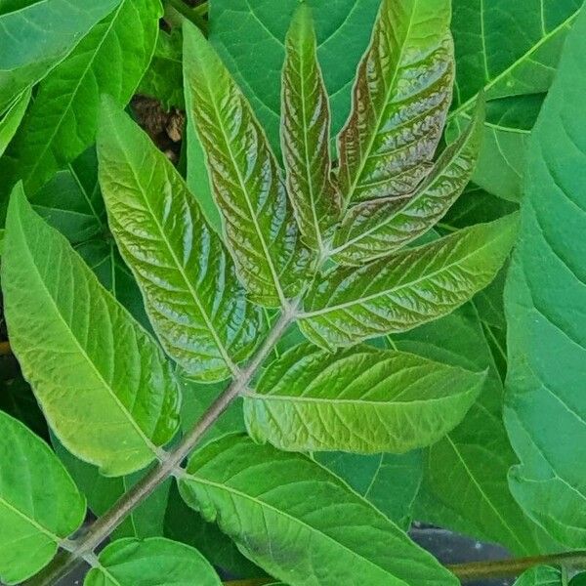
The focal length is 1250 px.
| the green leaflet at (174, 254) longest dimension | 72 mm |
